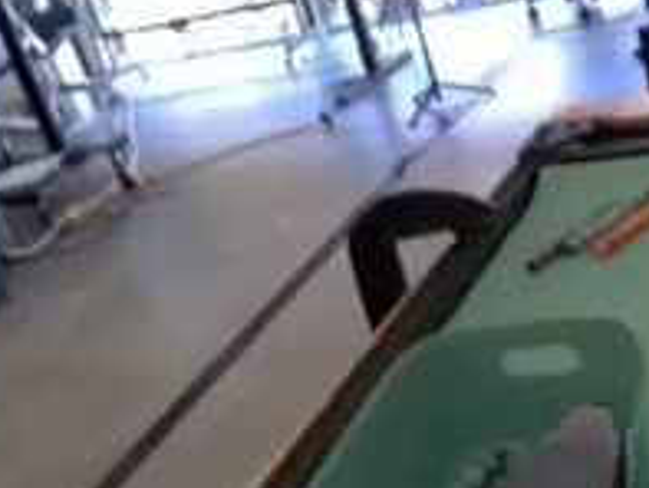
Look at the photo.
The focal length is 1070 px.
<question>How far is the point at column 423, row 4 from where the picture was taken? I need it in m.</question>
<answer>Approximately 4.61 metres.</answer>
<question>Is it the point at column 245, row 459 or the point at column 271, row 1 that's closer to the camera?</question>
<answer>The point at column 245, row 459.</answer>
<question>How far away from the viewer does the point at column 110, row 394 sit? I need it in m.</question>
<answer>Approximately 2.70 metres.</answer>
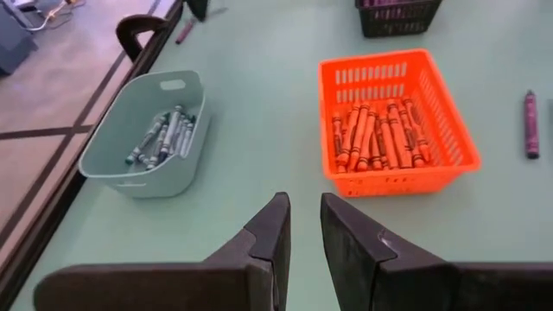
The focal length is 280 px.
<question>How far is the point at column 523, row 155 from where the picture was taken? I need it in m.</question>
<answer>Approximately 0.27 metres.</answer>
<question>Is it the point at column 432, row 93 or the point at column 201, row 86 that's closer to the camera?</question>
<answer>The point at column 432, row 93.</answer>
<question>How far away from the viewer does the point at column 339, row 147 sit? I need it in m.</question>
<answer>Approximately 0.29 metres.</answer>
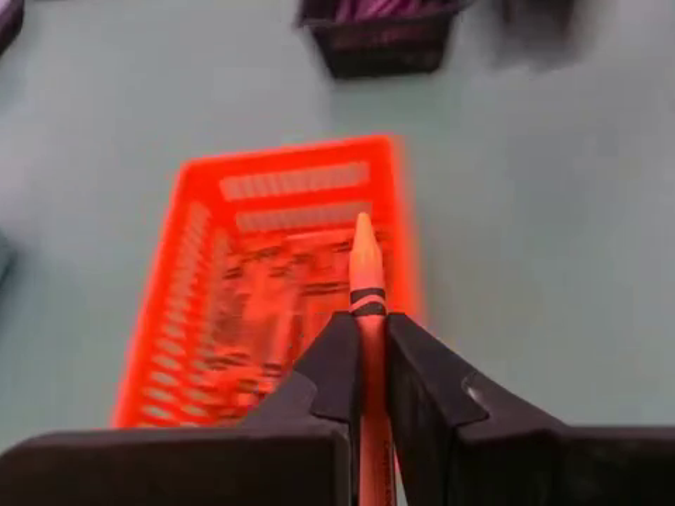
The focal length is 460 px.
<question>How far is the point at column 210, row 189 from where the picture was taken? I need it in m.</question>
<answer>Approximately 0.24 metres.</answer>
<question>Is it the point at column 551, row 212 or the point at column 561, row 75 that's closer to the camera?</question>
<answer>The point at column 551, row 212.</answer>
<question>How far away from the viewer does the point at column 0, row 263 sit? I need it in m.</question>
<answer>Approximately 0.29 metres.</answer>
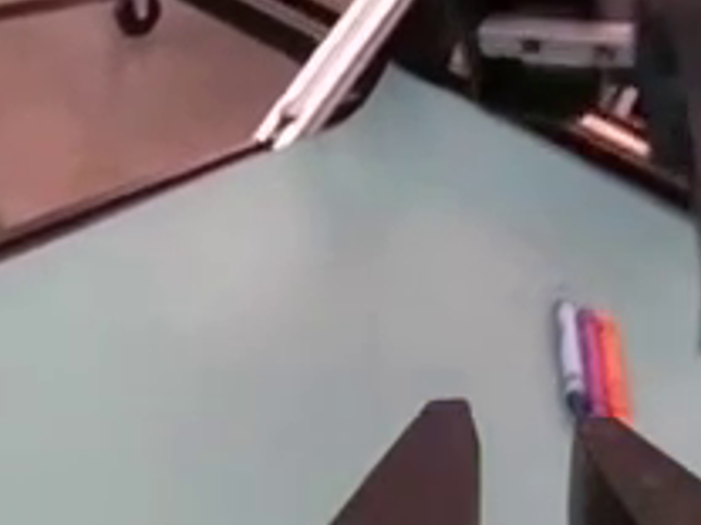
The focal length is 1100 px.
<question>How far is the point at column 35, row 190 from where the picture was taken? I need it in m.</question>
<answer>Approximately 2.06 metres.</answer>
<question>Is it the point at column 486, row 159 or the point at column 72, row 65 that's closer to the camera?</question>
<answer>The point at column 486, row 159.</answer>
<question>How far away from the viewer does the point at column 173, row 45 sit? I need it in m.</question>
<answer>Approximately 2.76 metres.</answer>
